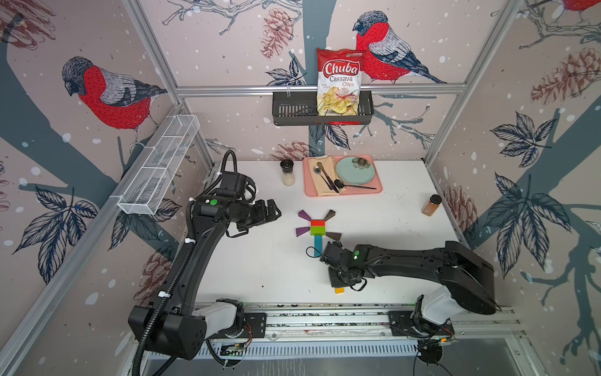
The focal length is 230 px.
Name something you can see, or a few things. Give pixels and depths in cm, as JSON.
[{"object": "red rectangular block", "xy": [313, 223], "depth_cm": 96.6}, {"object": "pink plastic tray", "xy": [331, 175], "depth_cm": 115.3}, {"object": "glass salt grinder black cap", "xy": [288, 179], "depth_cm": 110.6}, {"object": "brown spice bottle black cap", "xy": [429, 209], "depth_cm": 97.6}, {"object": "black long spoon", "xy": [338, 183], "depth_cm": 110.8}, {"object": "beige cloth napkin", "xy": [321, 188], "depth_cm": 110.6}]
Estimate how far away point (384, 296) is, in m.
0.82
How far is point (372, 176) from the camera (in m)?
1.14
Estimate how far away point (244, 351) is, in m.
0.71
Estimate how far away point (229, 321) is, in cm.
61.5
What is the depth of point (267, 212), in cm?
66.9
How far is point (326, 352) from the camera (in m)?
0.70
